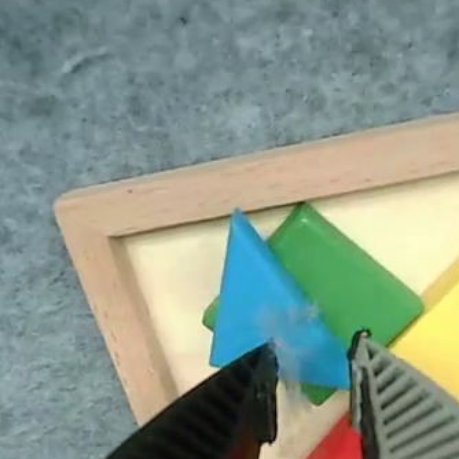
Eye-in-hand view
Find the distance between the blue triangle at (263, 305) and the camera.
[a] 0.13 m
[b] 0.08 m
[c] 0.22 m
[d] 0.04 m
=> [a]
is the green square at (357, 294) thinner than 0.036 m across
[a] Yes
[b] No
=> [a]
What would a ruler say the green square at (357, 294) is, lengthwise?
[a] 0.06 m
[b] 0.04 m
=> [b]
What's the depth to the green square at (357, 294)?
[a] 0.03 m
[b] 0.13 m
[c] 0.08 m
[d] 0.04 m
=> [b]
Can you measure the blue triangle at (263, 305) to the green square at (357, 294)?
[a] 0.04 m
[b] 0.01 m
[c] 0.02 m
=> [c]
